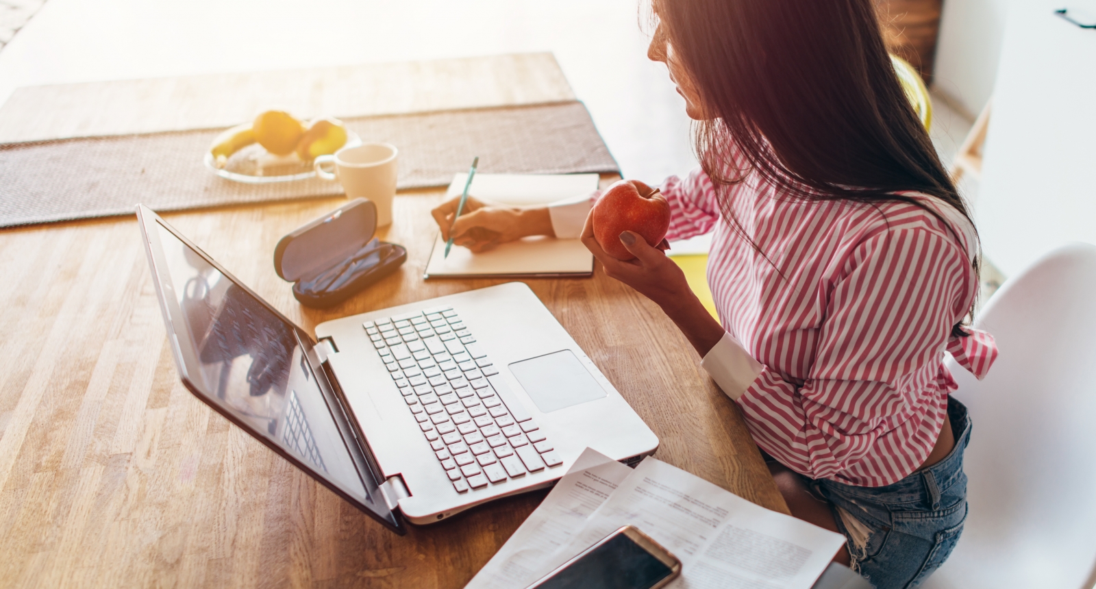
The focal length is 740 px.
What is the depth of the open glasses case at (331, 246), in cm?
103.1
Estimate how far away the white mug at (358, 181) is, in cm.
118.4
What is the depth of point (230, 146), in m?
1.393
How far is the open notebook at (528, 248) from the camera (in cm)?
111.8
